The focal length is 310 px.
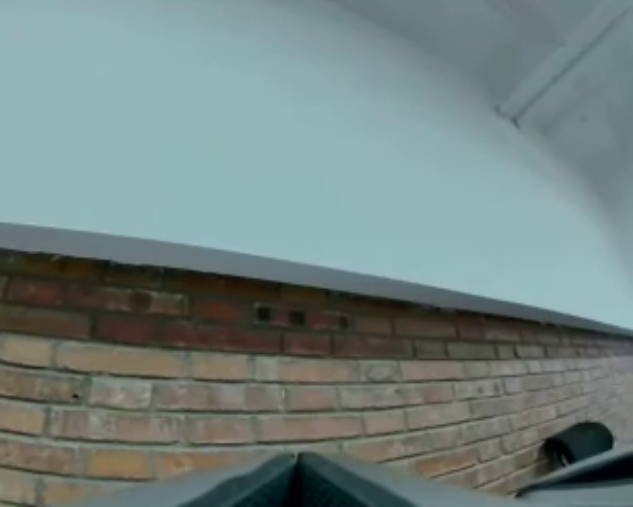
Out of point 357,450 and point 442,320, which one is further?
point 442,320

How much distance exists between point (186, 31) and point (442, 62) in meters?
1.597

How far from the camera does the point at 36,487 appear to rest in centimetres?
28.5

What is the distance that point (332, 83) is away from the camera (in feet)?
3.146

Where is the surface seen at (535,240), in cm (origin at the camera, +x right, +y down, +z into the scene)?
(85.4, -7.5, 110.6)

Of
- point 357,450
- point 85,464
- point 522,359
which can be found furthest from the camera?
point 522,359

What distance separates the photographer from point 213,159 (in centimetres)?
58.1

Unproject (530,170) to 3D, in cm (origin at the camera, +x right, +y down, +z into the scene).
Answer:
(116.0, -48.3, 153.7)

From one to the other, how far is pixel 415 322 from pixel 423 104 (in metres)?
0.923

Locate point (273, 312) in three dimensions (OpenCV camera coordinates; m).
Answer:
(-0.089, 0.120, 0.625)

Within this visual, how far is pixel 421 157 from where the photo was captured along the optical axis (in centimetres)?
95.7

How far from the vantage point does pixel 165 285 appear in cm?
55.4

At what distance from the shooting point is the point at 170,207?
1.603 feet

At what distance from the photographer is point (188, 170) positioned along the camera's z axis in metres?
0.544

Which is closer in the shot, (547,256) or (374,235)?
(374,235)

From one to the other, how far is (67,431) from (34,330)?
0.186 m

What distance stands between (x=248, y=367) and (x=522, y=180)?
150.3 centimetres

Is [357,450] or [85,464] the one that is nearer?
[85,464]

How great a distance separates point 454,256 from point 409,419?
419 millimetres

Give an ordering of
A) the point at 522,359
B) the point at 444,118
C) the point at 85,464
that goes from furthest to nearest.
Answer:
the point at 444,118
the point at 522,359
the point at 85,464

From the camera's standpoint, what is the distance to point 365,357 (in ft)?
2.187

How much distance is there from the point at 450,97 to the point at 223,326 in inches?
60.24

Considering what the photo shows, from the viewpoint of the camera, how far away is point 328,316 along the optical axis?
678mm
